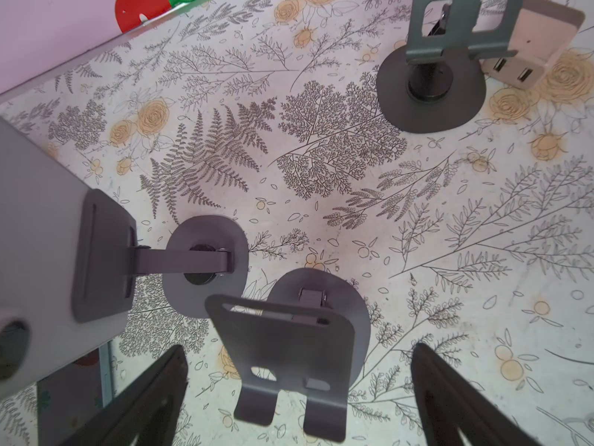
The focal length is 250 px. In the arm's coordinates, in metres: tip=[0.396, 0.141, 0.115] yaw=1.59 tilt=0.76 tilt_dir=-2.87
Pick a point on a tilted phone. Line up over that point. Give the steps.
Tilted phone: pixel (4, 239)
Spot straight below the gripper: (300, 354)
Offset right in the picture ≈ -0.075 m
Offset up in the picture ≈ 0.036 m
Picture right, in the arm's axes = (cos(yaw), sin(yaw)) = (cos(1.59), sin(1.59)) = (-0.019, 1.000)
Picture up, in the arm's axes = (-sin(yaw), cos(yaw)) = (-1.000, -0.019)
Move = offset right · picture right + offset up · picture up = -0.075 · (-0.019, 1.000) + 0.036 · (-1.000, -0.019) = (-0.035, -0.076) m
New position = tip + move = (0.396, 0.141) + (-0.035, -0.076) = (0.361, 0.065) m
Length of the move = √((-0.035)² + (-0.076)²) = 0.084 m
Lined up already (within 0.02 m)? 0.084 ≥ 0.02, so no
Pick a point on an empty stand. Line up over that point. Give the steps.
Empty stand: pixel (287, 348)
Spot straight below the gripper: (300, 354)
Offset right in the picture ≈ -0.006 m
Offset up in the picture ≈ 0.002 m
Picture right, in the arm's axes = (cos(yaw), sin(yaw)) = (cos(1.59), sin(1.59)) = (-0.019, 1.000)
Picture up, in the arm's axes = (-sin(yaw), cos(yaw)) = (-1.000, -0.019)
Move = offset right · picture right + offset up · picture up = -0.006 · (-0.019, 1.000) + 0.002 · (-1.000, -0.019) = (-0.002, -0.006) m
New position = tip + move = (0.396, 0.141) + (-0.002, -0.006) = (0.394, 0.135) m
Length of the move = √((-0.002)² + (-0.006)²) = 0.006 m
Lined up already (within 0.02 m)? 0.006 < 0.02, so yes
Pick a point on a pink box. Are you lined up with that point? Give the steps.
Pink box: pixel (525, 45)
Spot straight below the gripper: (300, 354)
Offset right in the picture ≈ 0.148 m
Offset up in the picture ≈ 0.176 m
Picture right, in the arm's axes = (cos(yaw), sin(yaw)) = (cos(1.59), sin(1.59)) = (-0.019, 1.000)
Picture up, in the arm's axes = (-sin(yaw), cos(yaw)) = (-1.000, -0.019)
Move = offset right · picture right + offset up · picture up = 0.148 · (-0.019, 1.000) + 0.176 · (-1.000, -0.019) = (-0.179, 0.145) m
New position = tip + move = (0.396, 0.141) + (-0.179, 0.145) = (0.217, 0.286) m
Length of the move = √((-0.179)² + 0.145²) = 0.230 m
Lined up (within 0.02 m)? 0.230 ≥ 0.02, so no
